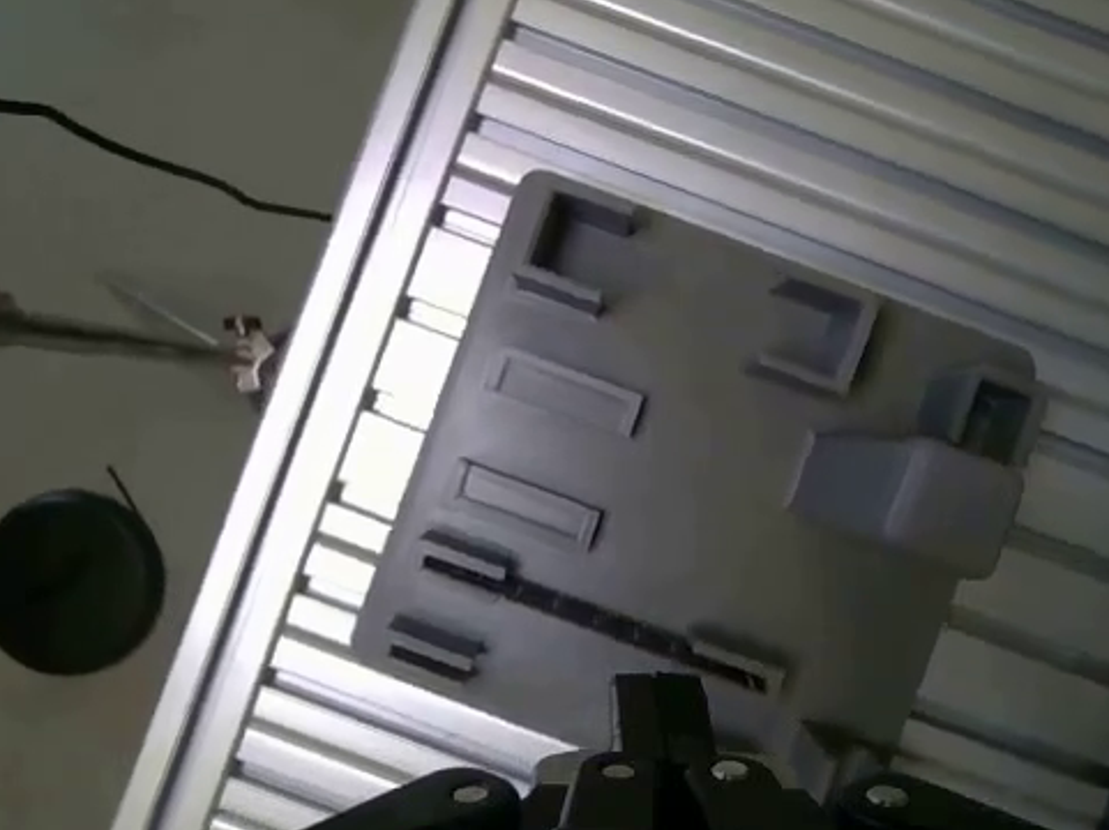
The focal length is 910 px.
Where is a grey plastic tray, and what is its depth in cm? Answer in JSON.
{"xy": [708, 459], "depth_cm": 35.6}
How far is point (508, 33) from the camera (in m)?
0.366
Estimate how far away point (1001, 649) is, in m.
0.365
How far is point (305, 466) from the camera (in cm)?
36.6
